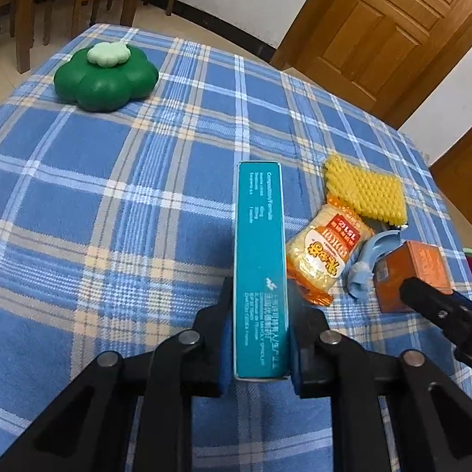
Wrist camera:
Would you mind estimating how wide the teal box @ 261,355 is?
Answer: Approximately 18 mm.
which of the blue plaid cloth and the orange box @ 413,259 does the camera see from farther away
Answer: The more distant is the orange box.
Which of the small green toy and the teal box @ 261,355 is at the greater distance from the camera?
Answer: the small green toy
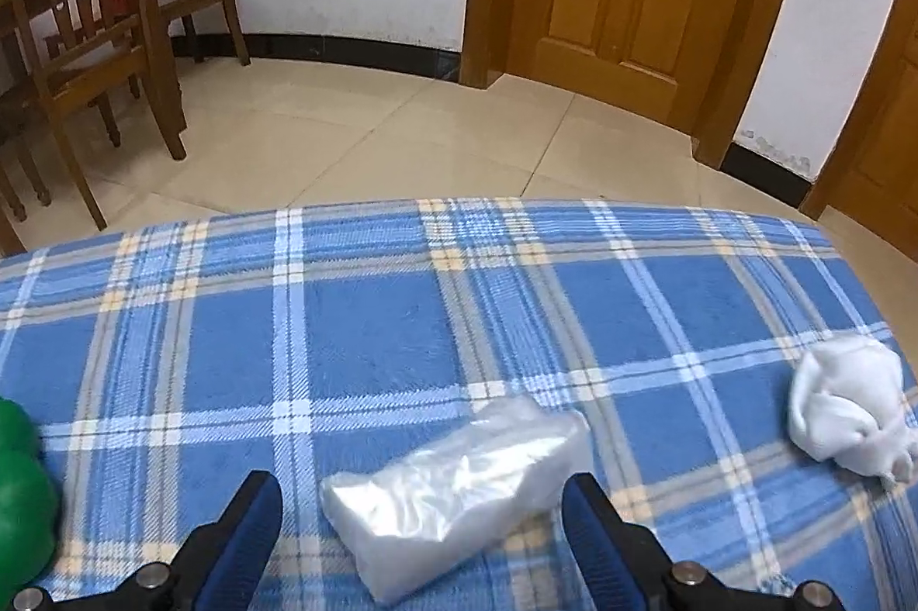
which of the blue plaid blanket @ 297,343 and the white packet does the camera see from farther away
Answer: The more distant is the blue plaid blanket.
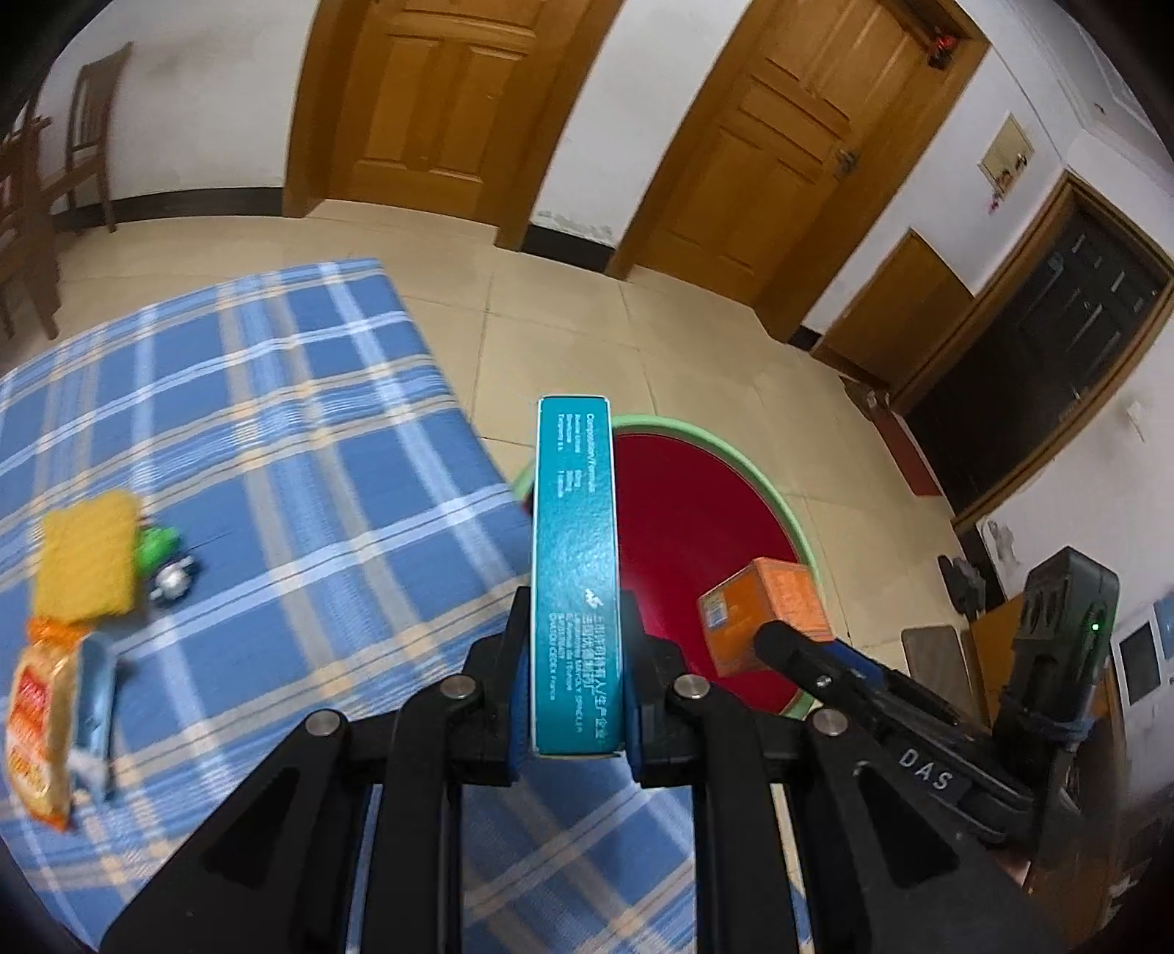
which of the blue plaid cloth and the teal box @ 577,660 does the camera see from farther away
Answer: The more distant is the blue plaid cloth.
